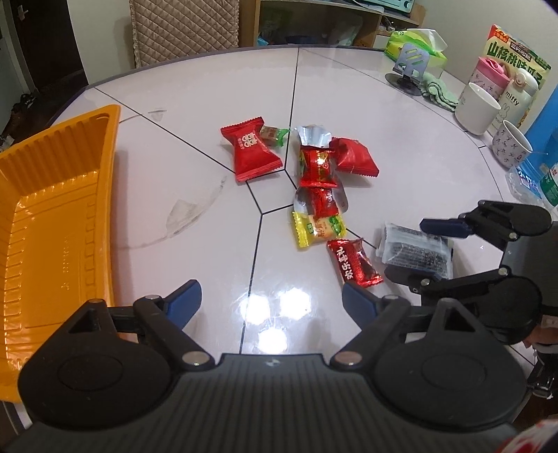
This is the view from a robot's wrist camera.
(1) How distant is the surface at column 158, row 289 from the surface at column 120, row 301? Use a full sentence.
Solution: As the crow flies, the surface at column 120, row 301 to the surface at column 158, row 289 is 3.8 centimetres.
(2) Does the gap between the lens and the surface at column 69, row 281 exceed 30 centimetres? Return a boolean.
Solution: False
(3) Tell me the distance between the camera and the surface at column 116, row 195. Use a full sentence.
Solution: The picture puts the surface at column 116, row 195 at a depth of 24.4 centimetres.
